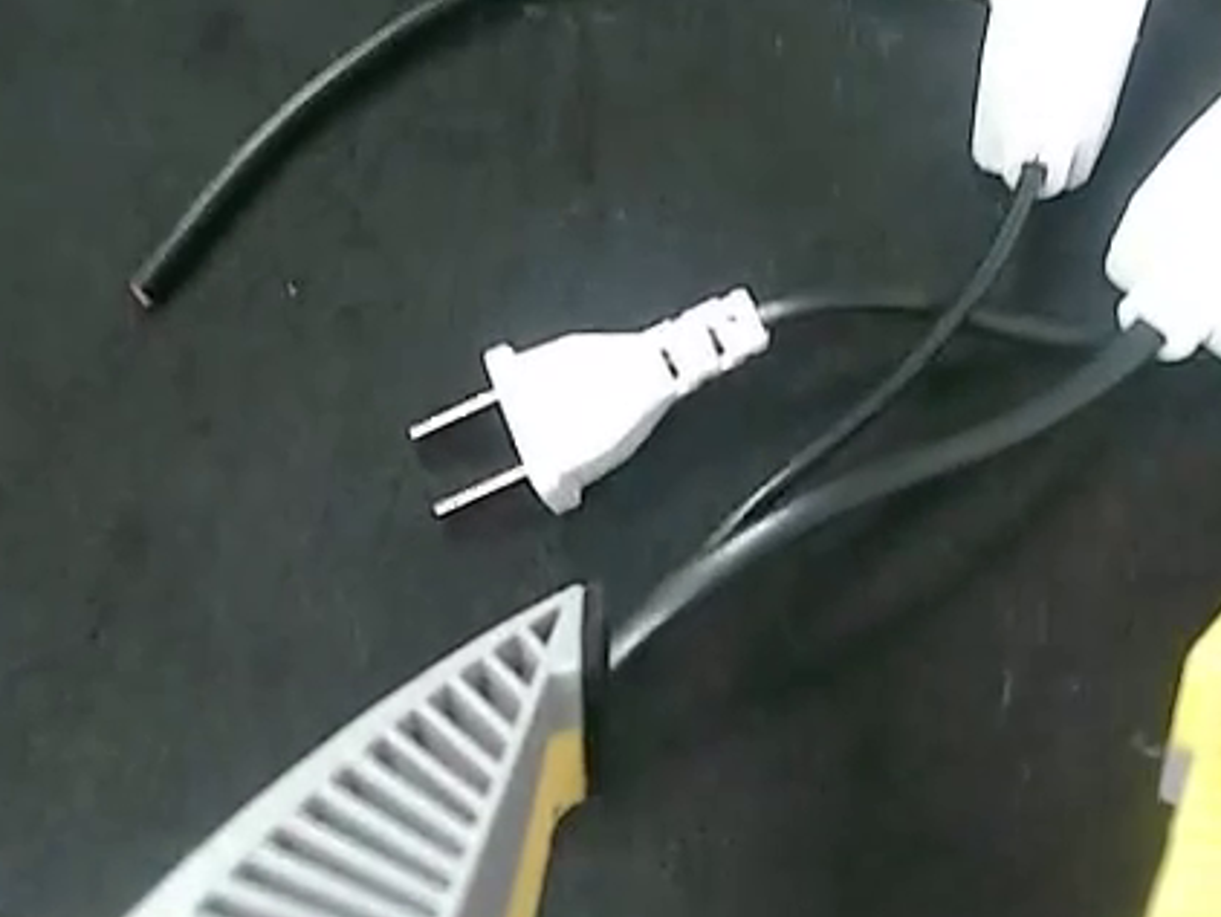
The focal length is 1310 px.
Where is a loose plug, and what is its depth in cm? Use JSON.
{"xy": [597, 397], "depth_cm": 18.0}
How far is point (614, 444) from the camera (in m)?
0.180
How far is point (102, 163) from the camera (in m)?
0.210
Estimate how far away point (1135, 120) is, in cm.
21.2
